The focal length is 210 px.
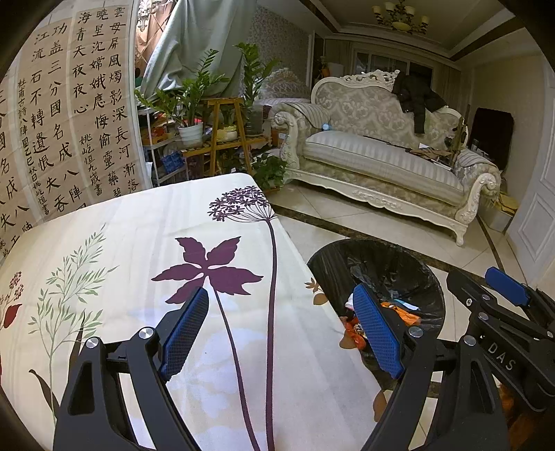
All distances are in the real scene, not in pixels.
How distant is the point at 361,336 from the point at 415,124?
6.352 feet

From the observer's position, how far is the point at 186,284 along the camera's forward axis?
22.6 cm

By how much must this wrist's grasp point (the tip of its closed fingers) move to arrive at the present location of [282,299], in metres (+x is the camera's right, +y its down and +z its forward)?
(0.002, 0.035, 0.085)

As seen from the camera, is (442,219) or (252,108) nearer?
(252,108)

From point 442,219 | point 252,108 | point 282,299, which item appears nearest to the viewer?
point 282,299

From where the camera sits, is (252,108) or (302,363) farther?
(252,108)

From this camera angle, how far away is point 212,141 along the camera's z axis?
1.09 m

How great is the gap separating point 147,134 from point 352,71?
5.14 metres

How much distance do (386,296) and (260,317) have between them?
328 mm

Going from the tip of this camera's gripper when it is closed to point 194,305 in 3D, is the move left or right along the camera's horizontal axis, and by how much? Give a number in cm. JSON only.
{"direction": "left", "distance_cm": 4.2}

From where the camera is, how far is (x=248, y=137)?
1233mm

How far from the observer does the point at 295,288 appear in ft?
0.75

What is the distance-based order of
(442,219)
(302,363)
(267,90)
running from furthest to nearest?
1. (267,90)
2. (442,219)
3. (302,363)

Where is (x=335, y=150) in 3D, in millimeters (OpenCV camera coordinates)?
(386, -577, 1380)

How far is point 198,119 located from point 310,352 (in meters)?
1.36

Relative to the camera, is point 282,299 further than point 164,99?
No

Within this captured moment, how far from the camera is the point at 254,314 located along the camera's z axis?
0.20 meters

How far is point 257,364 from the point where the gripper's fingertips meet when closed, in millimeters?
88

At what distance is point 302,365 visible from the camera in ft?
0.53

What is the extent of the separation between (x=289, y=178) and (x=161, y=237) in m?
1.49

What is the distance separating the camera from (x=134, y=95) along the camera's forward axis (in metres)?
0.68

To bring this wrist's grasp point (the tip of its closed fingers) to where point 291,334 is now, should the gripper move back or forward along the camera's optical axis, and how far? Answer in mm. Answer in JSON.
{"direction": "forward", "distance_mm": 54}

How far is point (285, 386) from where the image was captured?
0.14 metres

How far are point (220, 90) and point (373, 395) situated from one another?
1736 mm

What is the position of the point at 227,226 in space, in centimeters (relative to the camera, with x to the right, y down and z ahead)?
(-8.0, -1.1, 31.3)

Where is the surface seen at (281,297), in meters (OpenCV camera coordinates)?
(0.001, 0.068, 0.218)

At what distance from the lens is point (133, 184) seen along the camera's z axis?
2.925ft
